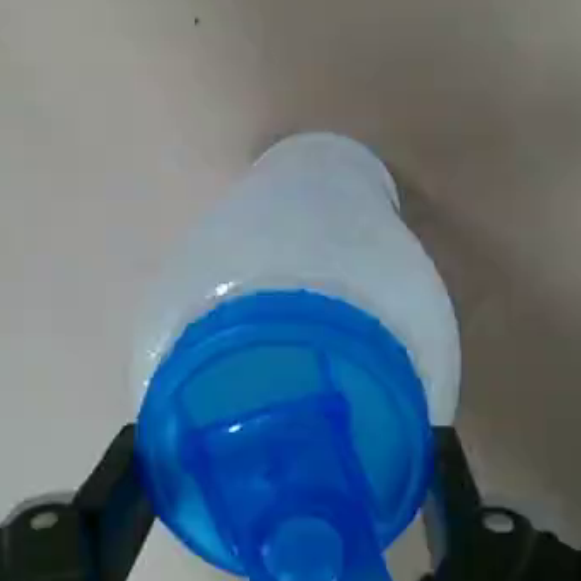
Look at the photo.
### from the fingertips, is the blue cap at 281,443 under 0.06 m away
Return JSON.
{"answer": true}

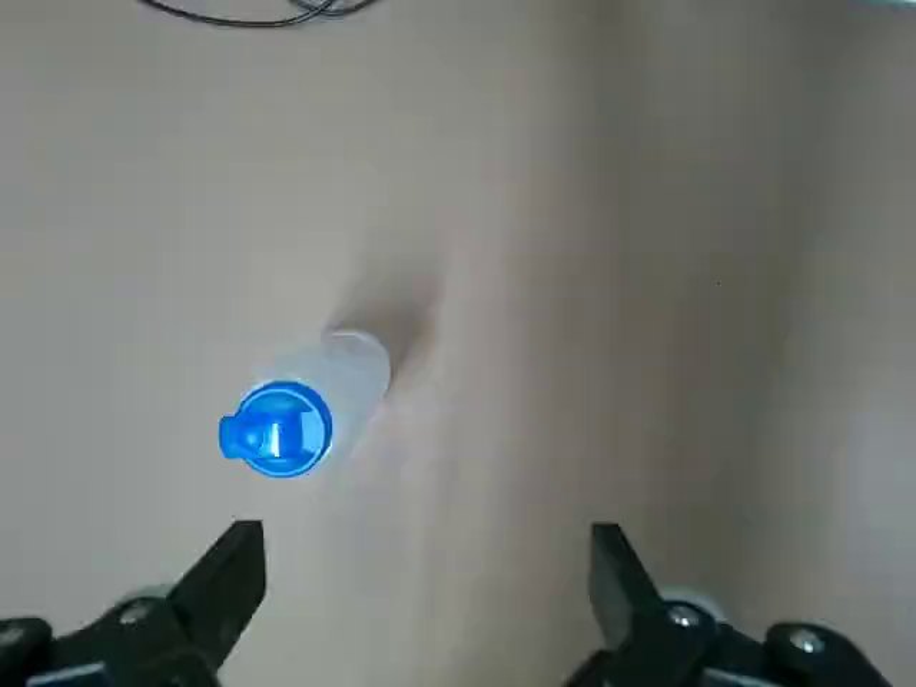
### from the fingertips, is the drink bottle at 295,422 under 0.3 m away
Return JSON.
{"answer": true}

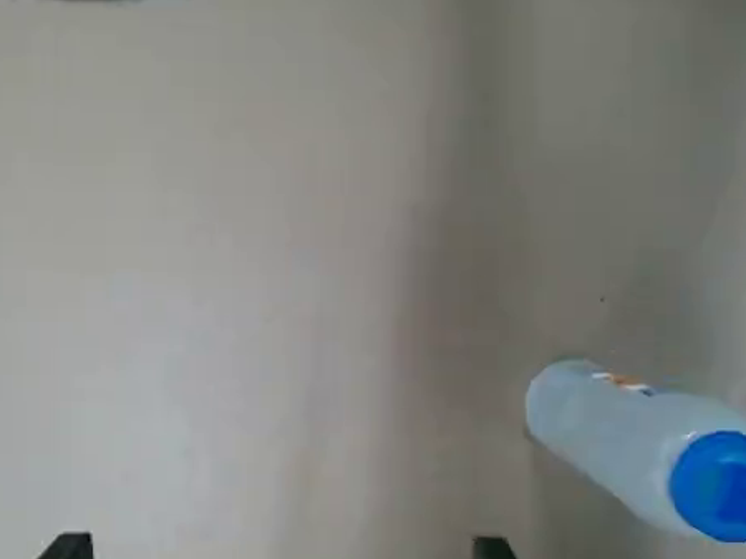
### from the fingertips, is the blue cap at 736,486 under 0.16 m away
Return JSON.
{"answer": false}

